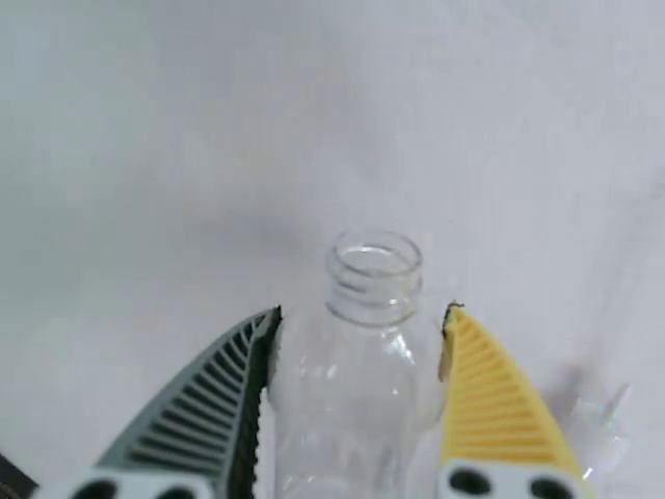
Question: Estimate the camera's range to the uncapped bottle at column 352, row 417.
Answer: 133 millimeters, roughly.

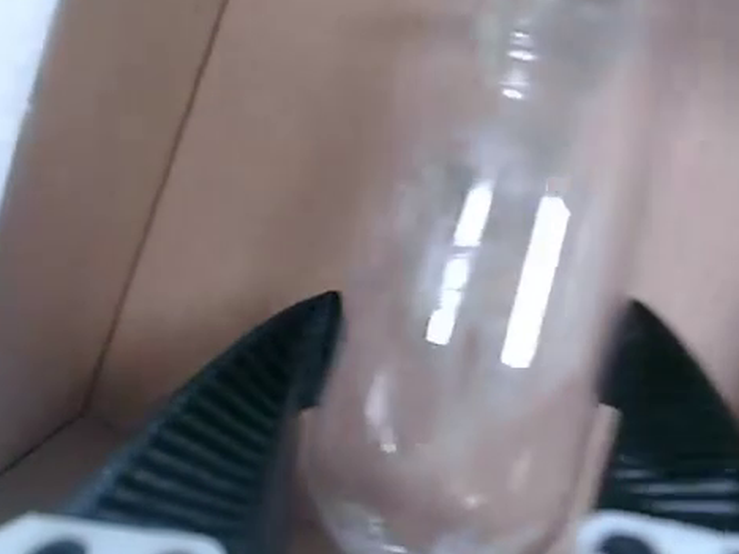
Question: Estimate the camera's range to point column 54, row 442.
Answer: 176 millimeters, roughly.

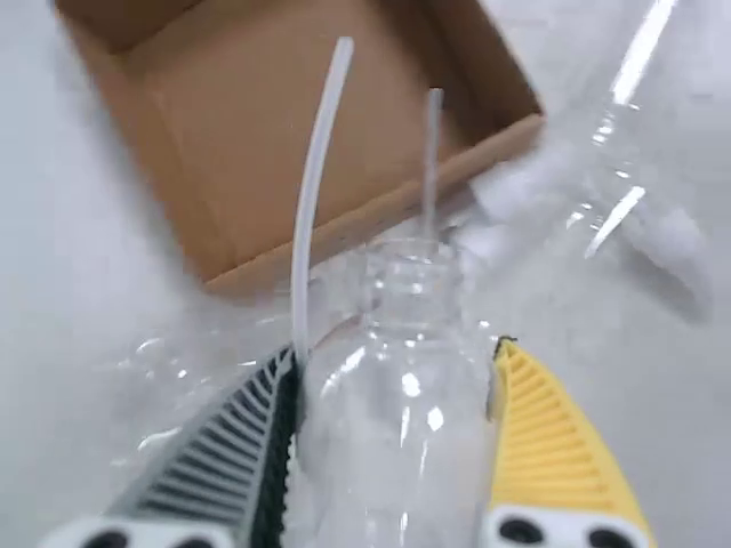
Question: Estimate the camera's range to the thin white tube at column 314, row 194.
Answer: 255 millimeters, roughly.

